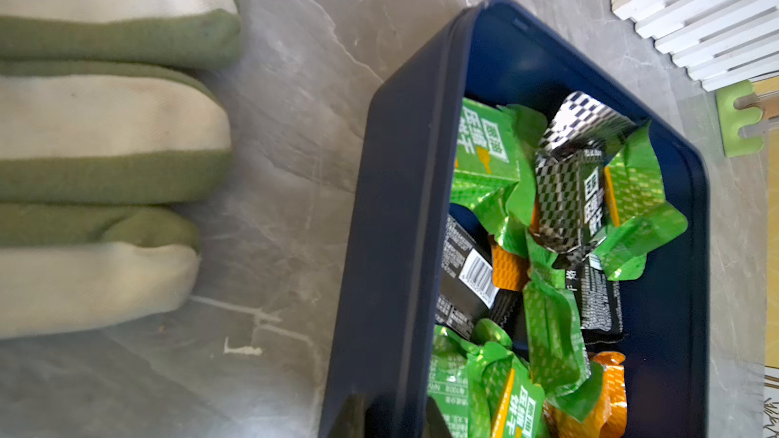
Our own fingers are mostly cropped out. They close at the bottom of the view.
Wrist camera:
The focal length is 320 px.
Query: Distance from the end of the fingers to the dark blue storage box located at (x=497, y=58), please. (in mm) Answer in a sentence.
Result: That's about 127 millimeters.
Query: Are the gripper and the cream-and-green fabric glove located at (x=30, y=268) aligned to within 45 millimeters? Answer yes or no.
Result: No.
Query: For a student exercise: find the displacement, in the gripper frame, from the fingertips to the green packet located at (x=494, y=187). (in mm) Tell me briefly.
Result: About 47 millimeters right, 43 millimeters up and 68 millimeters forward.
Query: Ignoring left-right and up-down, how far ahead of the fingers along the gripper's axis is the cream-and-green fabric glove located at (x=30, y=268) in mm? Answer in a sentence.
Result: The cream-and-green fabric glove located at (x=30, y=268) is 6 millimeters ahead.
